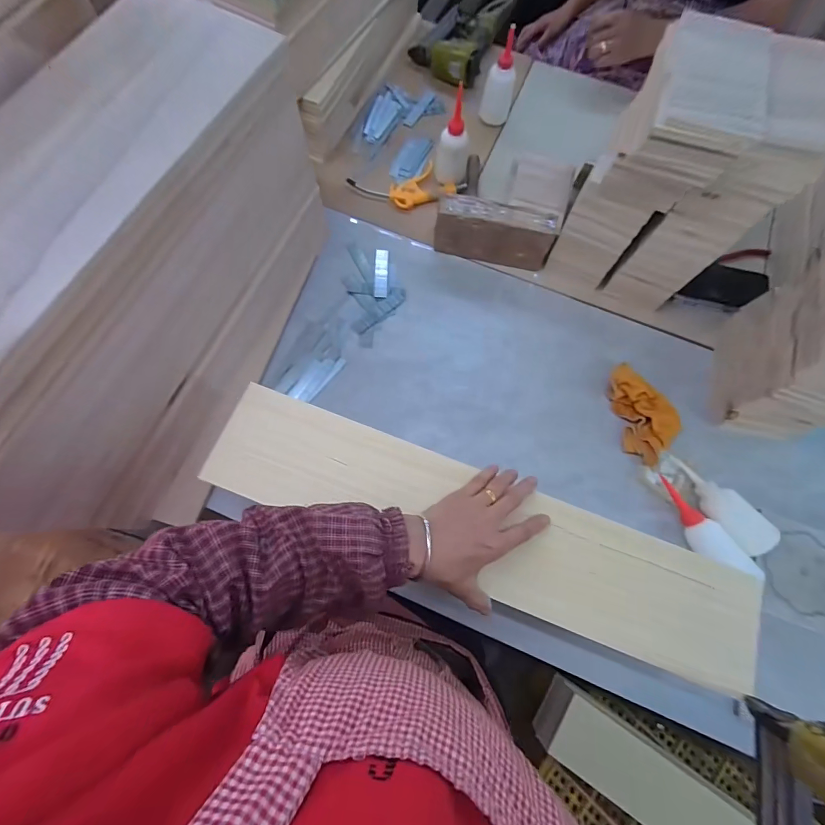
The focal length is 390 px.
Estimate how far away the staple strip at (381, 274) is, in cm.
73.9
